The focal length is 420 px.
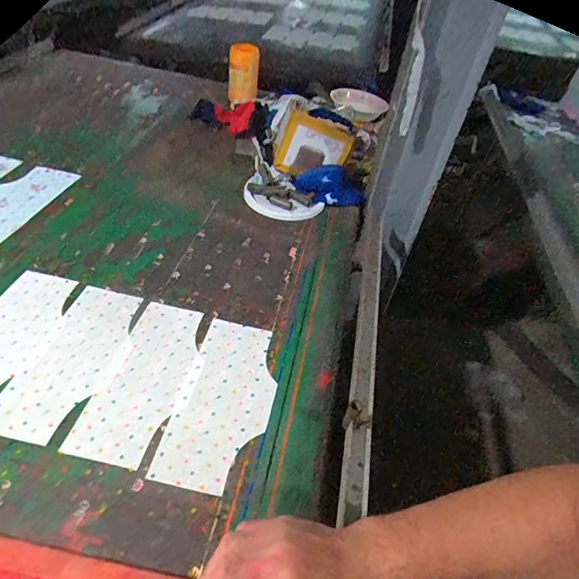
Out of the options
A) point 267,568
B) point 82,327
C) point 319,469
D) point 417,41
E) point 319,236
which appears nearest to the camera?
point 267,568

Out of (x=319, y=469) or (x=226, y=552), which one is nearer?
(x=226, y=552)

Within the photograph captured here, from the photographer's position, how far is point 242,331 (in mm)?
738

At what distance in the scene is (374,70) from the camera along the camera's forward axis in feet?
6.978

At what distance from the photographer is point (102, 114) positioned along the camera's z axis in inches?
52.13

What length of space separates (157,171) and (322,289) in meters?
0.547

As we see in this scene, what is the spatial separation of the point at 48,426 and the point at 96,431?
0.066 m

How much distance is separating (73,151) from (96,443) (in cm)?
88.9

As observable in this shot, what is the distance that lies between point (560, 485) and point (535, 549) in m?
0.061

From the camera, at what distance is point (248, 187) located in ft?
3.493

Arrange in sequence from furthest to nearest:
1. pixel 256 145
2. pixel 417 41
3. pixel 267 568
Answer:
pixel 256 145, pixel 417 41, pixel 267 568

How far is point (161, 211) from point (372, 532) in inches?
30.63

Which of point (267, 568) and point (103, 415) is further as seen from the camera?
point (103, 415)

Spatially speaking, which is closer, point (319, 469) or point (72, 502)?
point (72, 502)

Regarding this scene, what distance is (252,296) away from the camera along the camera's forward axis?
80.3cm

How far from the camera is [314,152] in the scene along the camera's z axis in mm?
1043

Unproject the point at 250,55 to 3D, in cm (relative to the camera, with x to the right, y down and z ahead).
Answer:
(-12.6, -76.4, 138.5)

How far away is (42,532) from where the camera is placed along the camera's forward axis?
494 mm

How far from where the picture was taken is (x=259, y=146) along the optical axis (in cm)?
127.2

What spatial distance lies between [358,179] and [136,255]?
60.3cm

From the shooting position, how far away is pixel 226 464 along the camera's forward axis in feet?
1.872

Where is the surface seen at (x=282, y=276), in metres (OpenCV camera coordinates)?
(-0.013, -0.027, 0.861)

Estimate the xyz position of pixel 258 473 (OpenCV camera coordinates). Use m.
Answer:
(-0.042, 0.247, 0.569)
